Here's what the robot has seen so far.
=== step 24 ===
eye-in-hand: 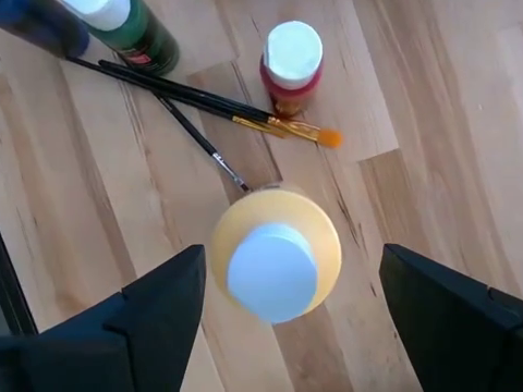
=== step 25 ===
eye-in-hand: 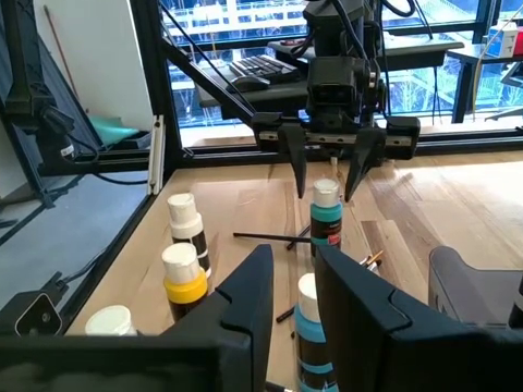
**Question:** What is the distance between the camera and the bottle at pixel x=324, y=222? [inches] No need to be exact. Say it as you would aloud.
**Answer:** fifteen inches

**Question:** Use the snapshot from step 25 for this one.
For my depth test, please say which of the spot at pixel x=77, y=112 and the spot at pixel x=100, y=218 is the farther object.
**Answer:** the spot at pixel x=77, y=112

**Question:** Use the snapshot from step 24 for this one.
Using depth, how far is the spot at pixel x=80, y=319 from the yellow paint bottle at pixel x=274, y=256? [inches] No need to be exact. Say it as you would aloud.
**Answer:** two inches

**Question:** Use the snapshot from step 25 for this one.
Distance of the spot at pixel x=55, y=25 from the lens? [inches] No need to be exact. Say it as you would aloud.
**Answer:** one hundred twenty-seven inches

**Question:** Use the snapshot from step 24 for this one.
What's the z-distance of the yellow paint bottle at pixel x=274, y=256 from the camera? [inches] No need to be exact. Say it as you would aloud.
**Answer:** four inches

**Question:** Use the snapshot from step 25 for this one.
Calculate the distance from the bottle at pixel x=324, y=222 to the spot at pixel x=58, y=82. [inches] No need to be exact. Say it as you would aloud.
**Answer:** one hundred twenty-seven inches

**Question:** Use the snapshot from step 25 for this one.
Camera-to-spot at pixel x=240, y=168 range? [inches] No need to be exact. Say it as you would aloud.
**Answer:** twenty-seven inches

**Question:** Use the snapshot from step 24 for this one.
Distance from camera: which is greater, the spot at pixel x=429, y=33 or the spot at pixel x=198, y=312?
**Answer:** the spot at pixel x=429, y=33

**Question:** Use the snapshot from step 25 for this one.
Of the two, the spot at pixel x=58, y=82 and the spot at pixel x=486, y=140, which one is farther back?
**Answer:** the spot at pixel x=58, y=82

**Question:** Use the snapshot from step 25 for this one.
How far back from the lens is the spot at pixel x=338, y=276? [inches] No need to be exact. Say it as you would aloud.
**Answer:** three inches

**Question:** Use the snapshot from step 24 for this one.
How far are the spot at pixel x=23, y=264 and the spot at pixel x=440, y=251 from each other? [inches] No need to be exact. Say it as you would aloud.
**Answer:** thirteen inches

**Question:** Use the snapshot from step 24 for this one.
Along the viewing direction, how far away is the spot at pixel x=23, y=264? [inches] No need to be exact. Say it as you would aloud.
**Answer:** eleven inches

